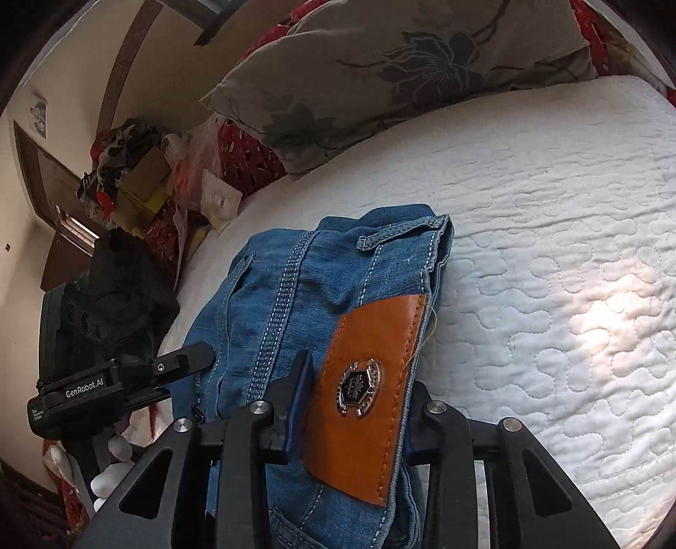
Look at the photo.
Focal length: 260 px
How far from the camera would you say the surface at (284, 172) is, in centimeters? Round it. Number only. 64
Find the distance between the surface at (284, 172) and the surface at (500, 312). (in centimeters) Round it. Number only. 65
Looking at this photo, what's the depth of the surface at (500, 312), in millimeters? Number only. 159
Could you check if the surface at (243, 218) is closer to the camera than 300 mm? No
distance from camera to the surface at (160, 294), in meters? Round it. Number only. 0.59
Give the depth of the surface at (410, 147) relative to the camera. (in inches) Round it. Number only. 12
